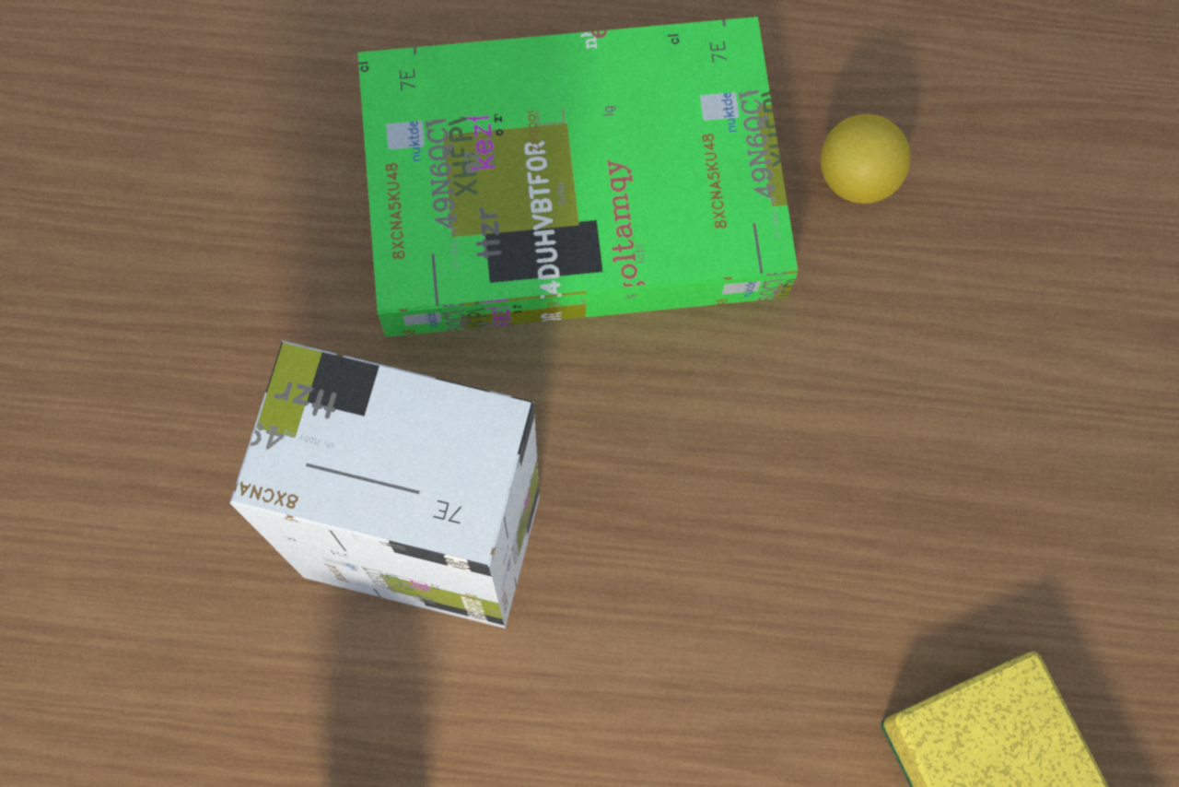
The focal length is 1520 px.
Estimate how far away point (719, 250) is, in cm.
70.6
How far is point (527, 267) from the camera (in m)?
0.702
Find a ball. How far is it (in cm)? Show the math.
Pixel: (865, 158)
Edges: (865, 114), (865, 203)
Apparent span = 203 - 114 = 89 px
True span ≈ 4.2 cm
Depth = focal length × true span / apparent span = 1520 × 4.2 / 89 = 71.7 cm
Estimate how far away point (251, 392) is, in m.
0.718
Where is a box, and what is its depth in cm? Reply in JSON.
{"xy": [392, 482], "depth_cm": 53.9}
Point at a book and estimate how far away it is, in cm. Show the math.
Pixel: (573, 176)
Edges: (369, 194), (780, 158)
Apparent span = √((780 - 369)² + (194 - 158)²) = 413 px
True span ≈ 19.5 cm
Depth = focal length × true span / apparent span = 1520 × 19.5 / 413 = 71.8 cm
